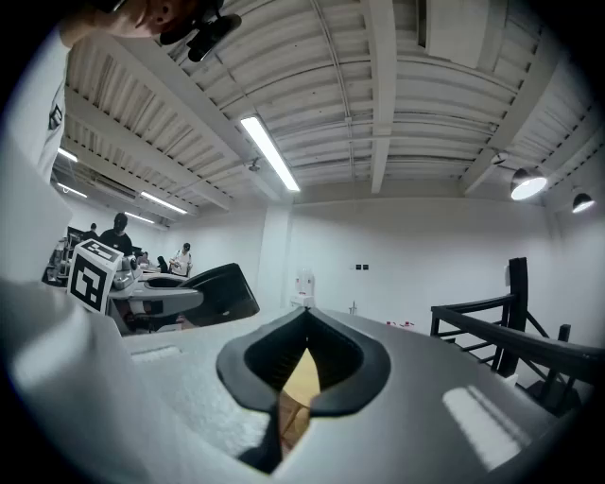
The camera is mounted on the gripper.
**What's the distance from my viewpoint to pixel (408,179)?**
2.12 meters

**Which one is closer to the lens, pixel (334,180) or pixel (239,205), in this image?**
pixel (334,180)

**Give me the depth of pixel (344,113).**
1.25 meters

